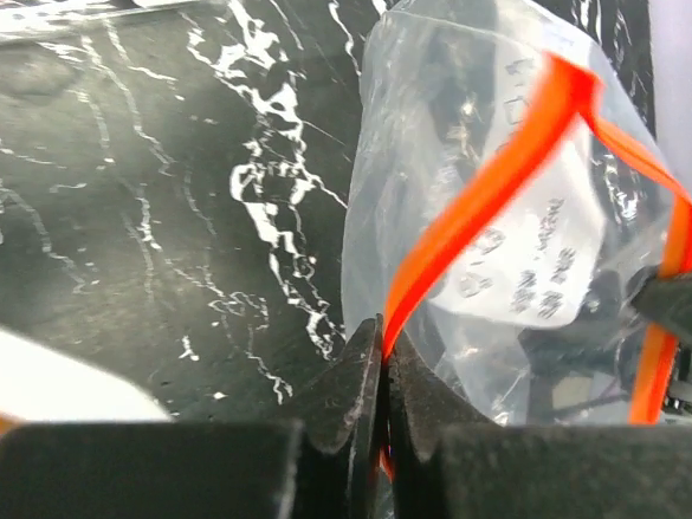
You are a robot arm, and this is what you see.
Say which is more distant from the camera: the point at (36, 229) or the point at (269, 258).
the point at (269, 258)
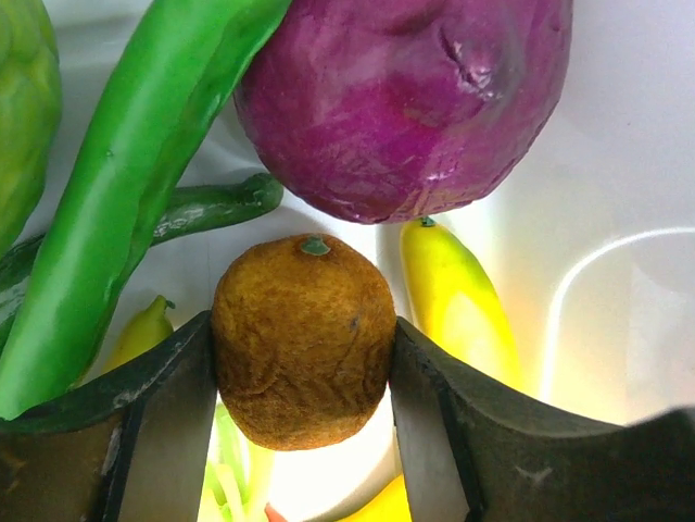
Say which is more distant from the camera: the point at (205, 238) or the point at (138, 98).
the point at (205, 238)
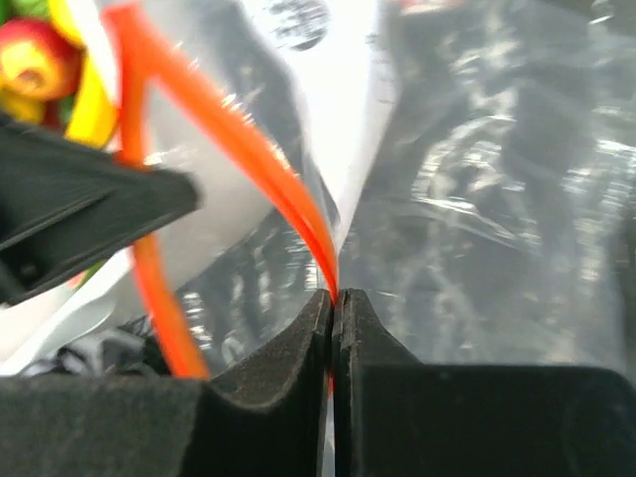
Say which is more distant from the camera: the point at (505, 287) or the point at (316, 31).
the point at (316, 31)
